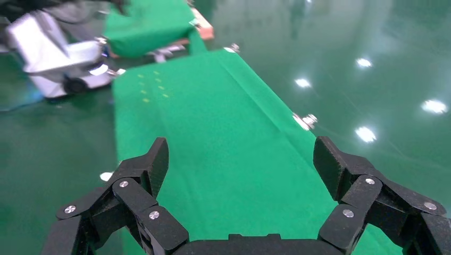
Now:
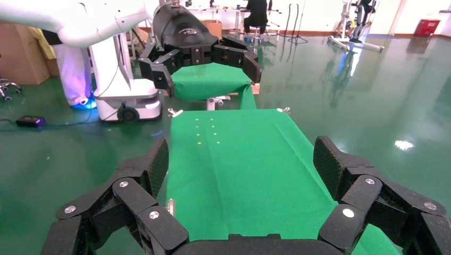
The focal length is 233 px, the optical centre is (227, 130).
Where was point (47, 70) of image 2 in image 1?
out of view
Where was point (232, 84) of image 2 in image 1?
[175, 30]
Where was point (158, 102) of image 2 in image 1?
[105, 66]
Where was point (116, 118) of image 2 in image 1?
[63, 93]
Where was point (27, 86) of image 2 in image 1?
out of view
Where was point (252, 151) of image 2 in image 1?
[203, 98]
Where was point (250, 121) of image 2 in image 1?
[198, 67]
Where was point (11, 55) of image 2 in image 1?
out of view
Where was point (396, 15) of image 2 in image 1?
out of view
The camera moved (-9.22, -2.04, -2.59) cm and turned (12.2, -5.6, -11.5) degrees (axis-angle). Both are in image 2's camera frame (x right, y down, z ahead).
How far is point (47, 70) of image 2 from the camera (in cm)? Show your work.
Same point in image 1: out of view, so can't triangulate
Depth by eye ≈ 253.6 cm
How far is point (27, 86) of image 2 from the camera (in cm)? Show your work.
Same point in image 1: out of view, so can't triangulate
Depth by eye ≈ 244.5 cm
